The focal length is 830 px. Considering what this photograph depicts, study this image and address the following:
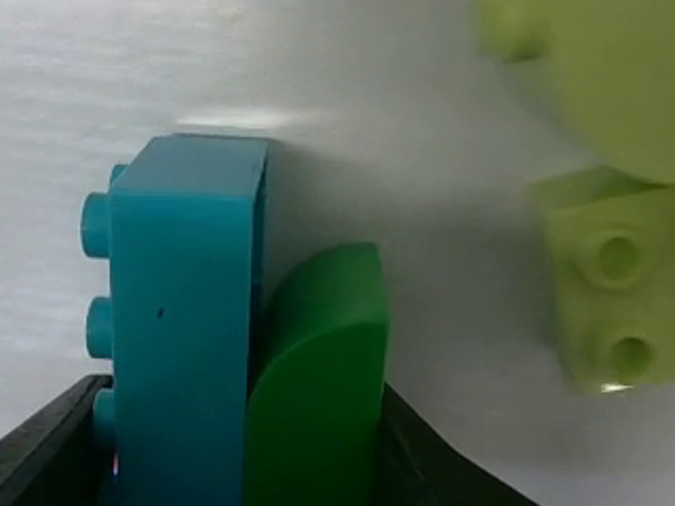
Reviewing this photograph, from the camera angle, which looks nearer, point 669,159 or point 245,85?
point 669,159

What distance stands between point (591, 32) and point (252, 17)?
0.054m

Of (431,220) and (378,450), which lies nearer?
(378,450)

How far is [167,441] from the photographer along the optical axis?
0.393 feet

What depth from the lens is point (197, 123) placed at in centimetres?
13.8

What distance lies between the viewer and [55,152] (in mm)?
140

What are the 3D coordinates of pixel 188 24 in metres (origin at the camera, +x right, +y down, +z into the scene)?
(-0.024, -0.037, 0.133)

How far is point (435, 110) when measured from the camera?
137 millimetres

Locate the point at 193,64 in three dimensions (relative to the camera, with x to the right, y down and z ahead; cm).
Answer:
(-2.4, -3.1, 13.5)

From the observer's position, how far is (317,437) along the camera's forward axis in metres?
0.120

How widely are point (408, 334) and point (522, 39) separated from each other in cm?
6.1

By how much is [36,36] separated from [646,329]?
0.350 ft

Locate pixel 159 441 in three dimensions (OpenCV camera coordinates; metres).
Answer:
(-0.026, 0.028, 0.120)

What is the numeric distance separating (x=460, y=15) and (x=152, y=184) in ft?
0.186

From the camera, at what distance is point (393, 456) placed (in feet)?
0.355

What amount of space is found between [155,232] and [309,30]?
46mm

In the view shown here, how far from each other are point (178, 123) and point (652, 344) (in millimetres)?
82

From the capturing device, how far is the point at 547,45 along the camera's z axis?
0.342 ft

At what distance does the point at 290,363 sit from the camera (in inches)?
4.58

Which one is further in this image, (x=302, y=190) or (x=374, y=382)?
(x=302, y=190)

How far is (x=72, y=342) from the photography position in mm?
151
